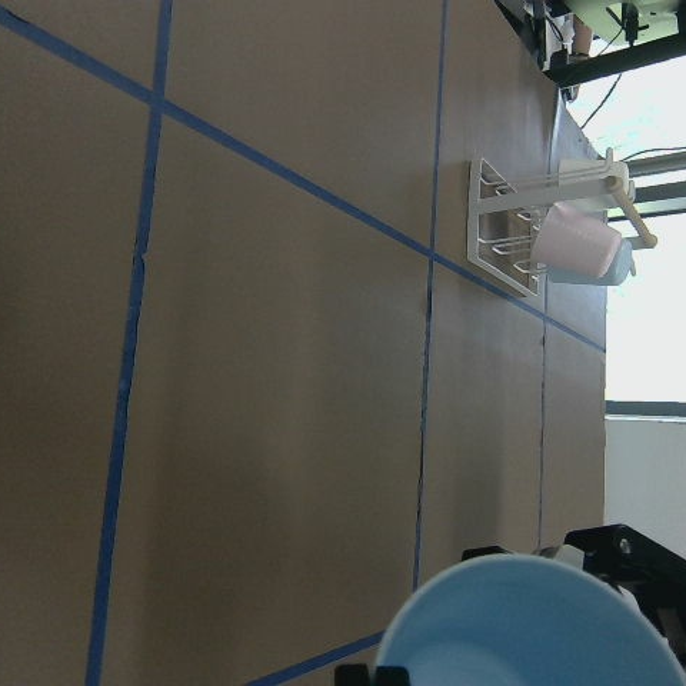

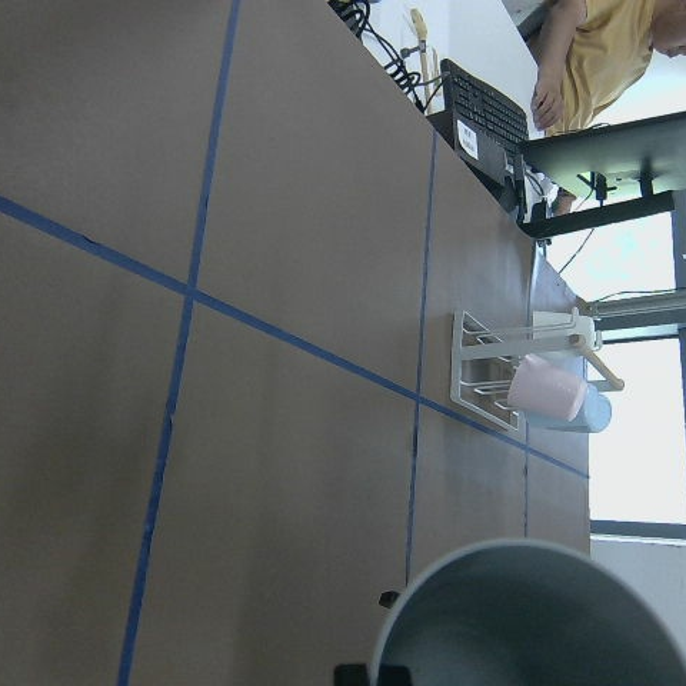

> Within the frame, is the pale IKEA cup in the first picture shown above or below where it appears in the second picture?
above
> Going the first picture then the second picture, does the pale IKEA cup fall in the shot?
yes
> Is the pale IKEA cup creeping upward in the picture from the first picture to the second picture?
no
